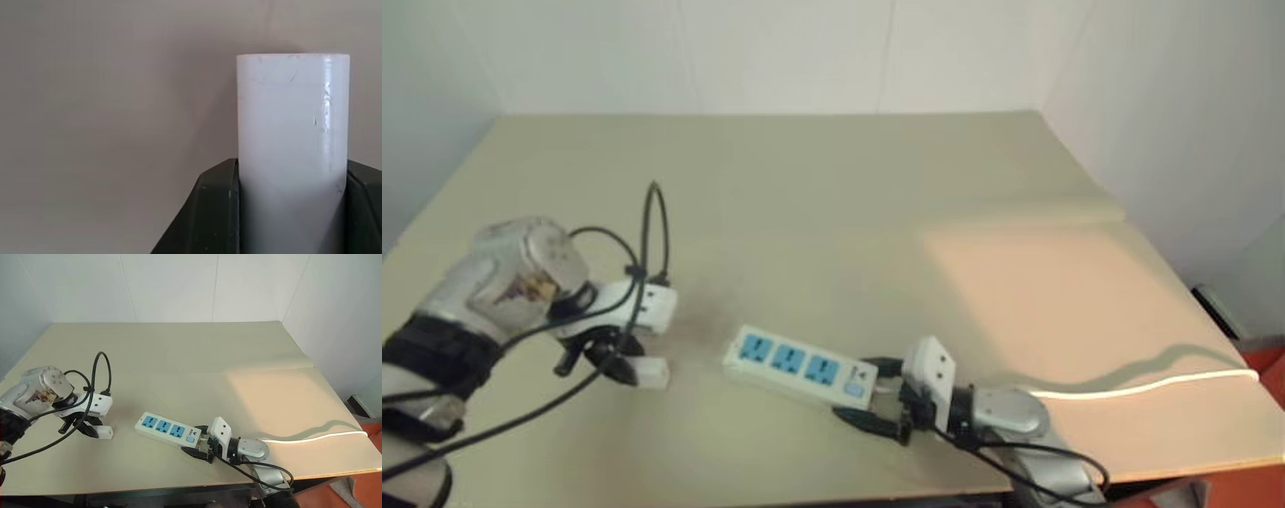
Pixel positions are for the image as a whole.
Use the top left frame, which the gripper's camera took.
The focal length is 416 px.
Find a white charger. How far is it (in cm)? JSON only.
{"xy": [292, 165], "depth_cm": 8.3}
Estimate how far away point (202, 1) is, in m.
0.103
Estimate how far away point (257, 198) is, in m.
0.086
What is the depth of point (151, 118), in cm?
10.7
